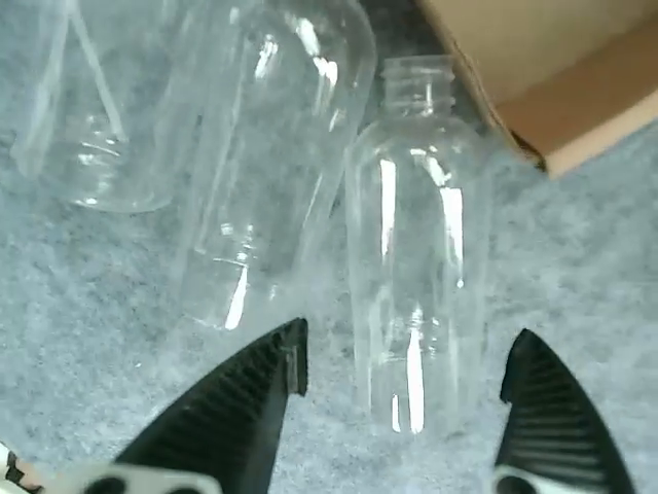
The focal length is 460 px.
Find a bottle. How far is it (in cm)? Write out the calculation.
Location: (416, 177)
Opposite edges: (349, 246), (487, 246)
Apparent size = 487 - 349 = 138 px
Actual size ≈ 4.9 cm
Depth = focal length · actual size / apparent size = 460 · 4.9 / 138 = 16.3 cm
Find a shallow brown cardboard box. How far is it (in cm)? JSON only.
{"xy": [558, 74], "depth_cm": 14.1}
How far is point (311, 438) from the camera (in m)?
0.21
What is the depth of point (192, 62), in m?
0.15
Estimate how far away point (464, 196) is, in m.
0.16
